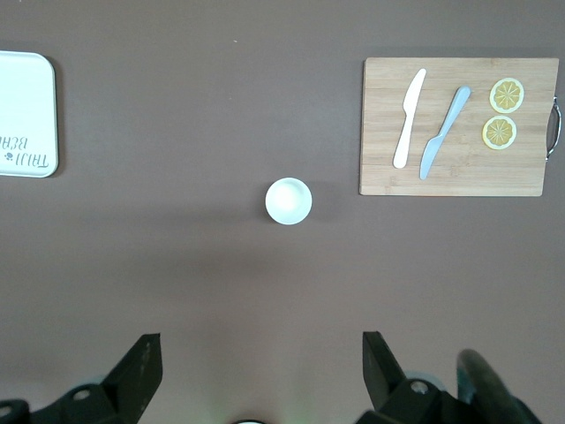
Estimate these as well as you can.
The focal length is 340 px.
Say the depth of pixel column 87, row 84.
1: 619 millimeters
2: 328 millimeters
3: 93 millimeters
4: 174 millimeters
1
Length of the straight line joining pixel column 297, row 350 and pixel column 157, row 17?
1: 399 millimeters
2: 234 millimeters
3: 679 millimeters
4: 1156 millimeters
3
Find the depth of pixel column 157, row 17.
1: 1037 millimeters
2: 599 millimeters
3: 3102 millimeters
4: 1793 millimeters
2
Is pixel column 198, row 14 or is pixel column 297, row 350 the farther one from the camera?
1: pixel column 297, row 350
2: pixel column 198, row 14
1
